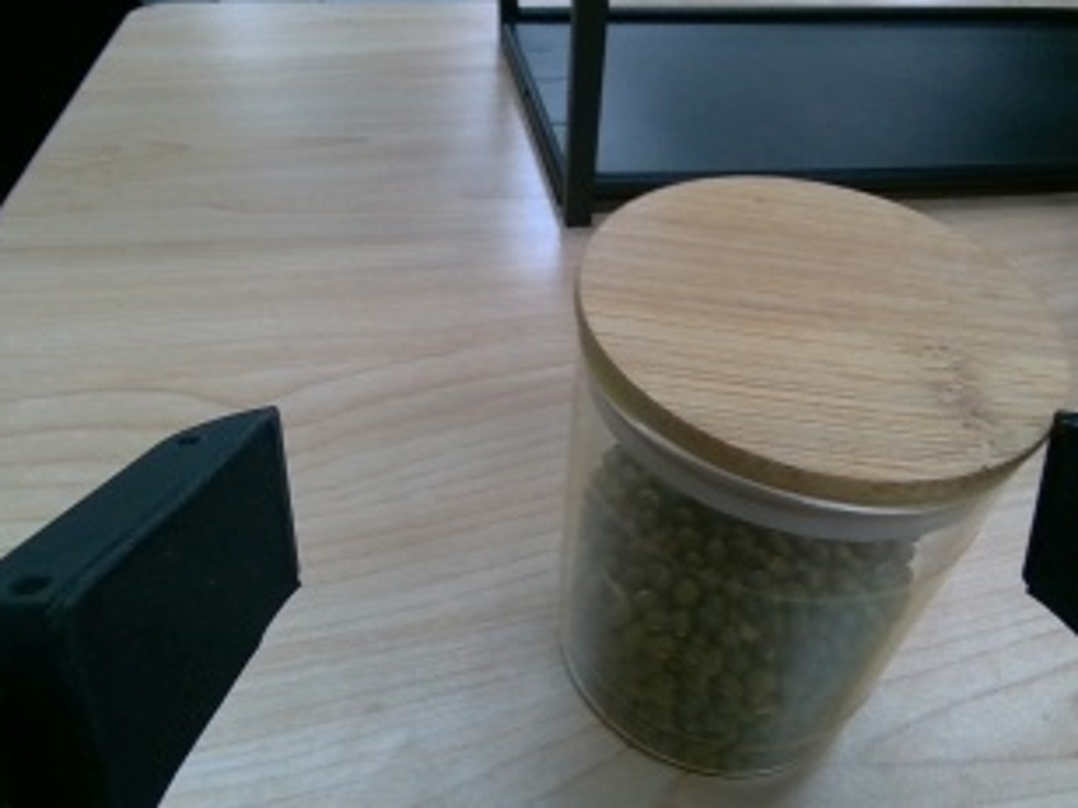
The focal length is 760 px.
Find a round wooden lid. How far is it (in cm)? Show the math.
Pixel: (820, 344)
Edges: (578, 280), (1060, 401)
Apparent size = sqrt((1060 - 578)**2 + (401 - 280)**2) = 497 px
Real size ~ 6.3 cm
Distance from the camera = focal length * real size / apparent size = 760 * 6.3 / 497 = 9.6 cm
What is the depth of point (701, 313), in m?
0.104
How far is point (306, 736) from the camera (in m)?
0.143
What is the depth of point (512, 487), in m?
0.189
